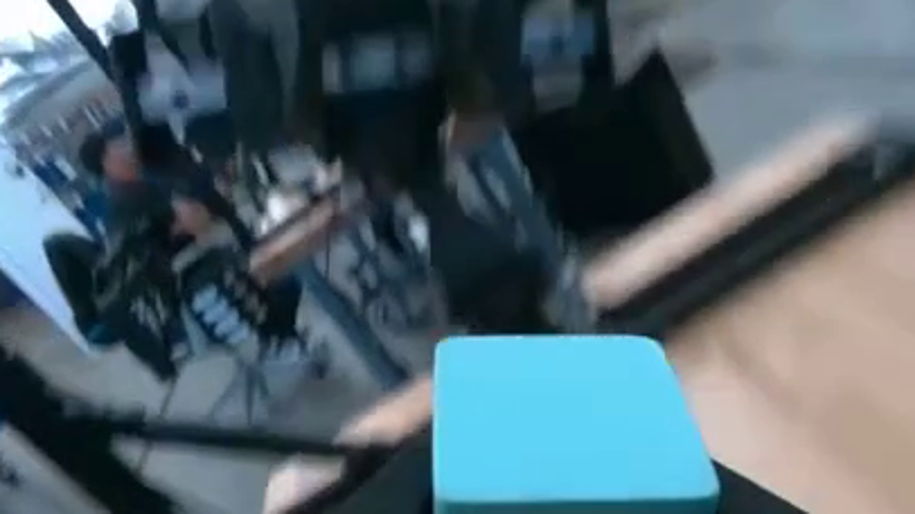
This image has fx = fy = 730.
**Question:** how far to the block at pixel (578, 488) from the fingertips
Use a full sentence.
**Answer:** The gap between the jaw tips and the block at pixel (578, 488) is about 0.033 meters.

